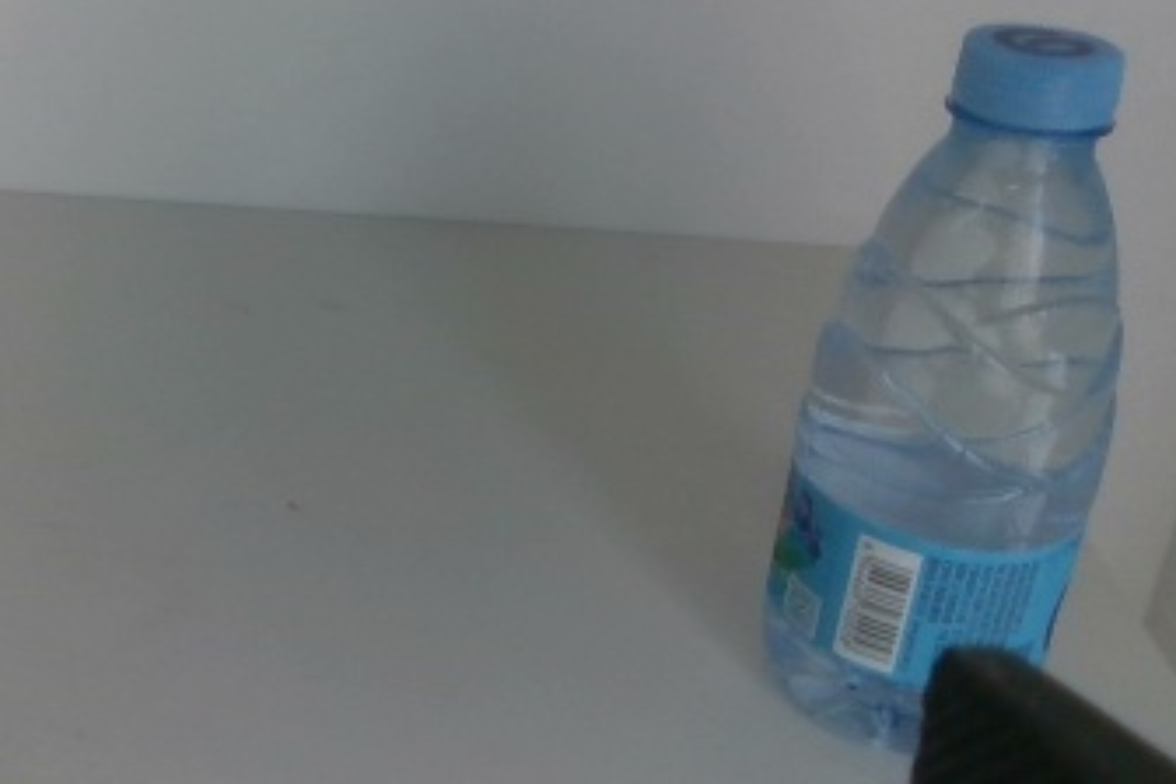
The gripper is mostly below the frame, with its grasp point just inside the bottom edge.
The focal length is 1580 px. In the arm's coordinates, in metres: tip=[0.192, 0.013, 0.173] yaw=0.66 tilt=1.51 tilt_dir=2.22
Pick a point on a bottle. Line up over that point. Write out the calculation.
Bottle: pixel (957, 421)
Spot straight below the gripper: below the picture
Gap right in the picture ≈ 0.124 m
Gap up in the picture ≈ 0.202 m
Picture right, in the arm's axes = (cos(yaw), sin(yaw)) = (cos(0.66), sin(0.66)) = (0.790, 0.613)
Picture up, in the arm's axes = (-sin(yaw), cos(yaw)) = (-0.613, 0.790)
Move = gap right × picture right + gap up × picture up = 0.124 × (0.790, 0.613) + 0.202 × (-0.613, 0.790) = (-0.026, 0.236) m
Goal = tip + move = (0.192, 0.013) + (-0.026, 0.236) = (0.166, 0.249) m
Length of the move = √((-0.026)² + 0.236²) = 0.237 m
Lined up to begin with (within 0.02 m)? 0.237 ≥ 0.02, so no
